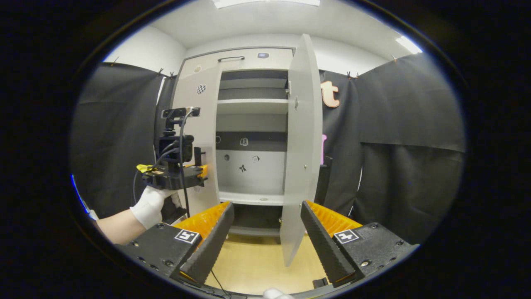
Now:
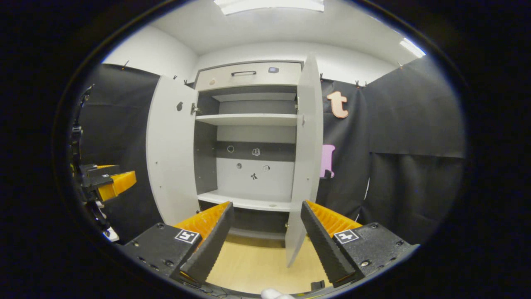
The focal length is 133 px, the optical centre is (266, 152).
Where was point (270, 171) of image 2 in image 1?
[259, 162]
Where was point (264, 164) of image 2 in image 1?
[253, 155]
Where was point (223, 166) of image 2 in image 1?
[210, 158]
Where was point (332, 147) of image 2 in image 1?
[324, 136]
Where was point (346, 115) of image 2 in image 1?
[337, 105]
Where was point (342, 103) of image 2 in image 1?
[334, 92]
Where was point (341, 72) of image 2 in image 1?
[331, 63]
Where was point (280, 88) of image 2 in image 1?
[270, 74]
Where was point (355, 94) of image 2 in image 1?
[347, 84]
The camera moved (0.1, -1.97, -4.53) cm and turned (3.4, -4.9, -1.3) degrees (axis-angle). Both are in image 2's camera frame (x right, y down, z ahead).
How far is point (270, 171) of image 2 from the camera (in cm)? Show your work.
Match in image 1: (259, 162)
Lens distortion: small
Without the rotation = (259, 162) rotated by (-3.4, 4.9, 1.3) degrees = (270, 170)
Disparity in y = 170 - 171 = -1 px, too small to triangulate
Depth ≈ 81.7 cm
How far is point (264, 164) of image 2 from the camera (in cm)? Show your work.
Match in image 1: (253, 155)
Lens distortion: small
Without the rotation = (253, 155) rotated by (-3.4, 4.9, 1.3) degrees = (264, 163)
Disparity in y = 163 - 164 = -1 px, too small to triangulate
Depth ≈ 81.9 cm
